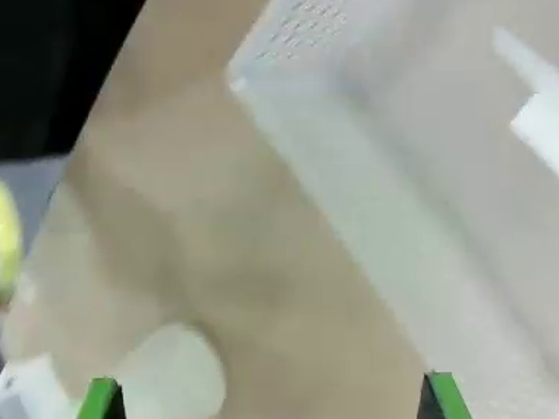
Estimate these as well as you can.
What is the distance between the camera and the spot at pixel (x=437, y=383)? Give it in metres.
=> roughly 0.127 m
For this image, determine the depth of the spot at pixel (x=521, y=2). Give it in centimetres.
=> roughly 25.7 cm
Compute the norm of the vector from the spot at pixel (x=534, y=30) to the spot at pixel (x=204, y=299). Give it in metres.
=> roughly 0.358 m
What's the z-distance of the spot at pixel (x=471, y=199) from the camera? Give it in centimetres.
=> roughly 30.3 cm
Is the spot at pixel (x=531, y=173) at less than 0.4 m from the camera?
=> yes
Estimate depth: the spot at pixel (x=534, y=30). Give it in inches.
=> roughly 10.1 in
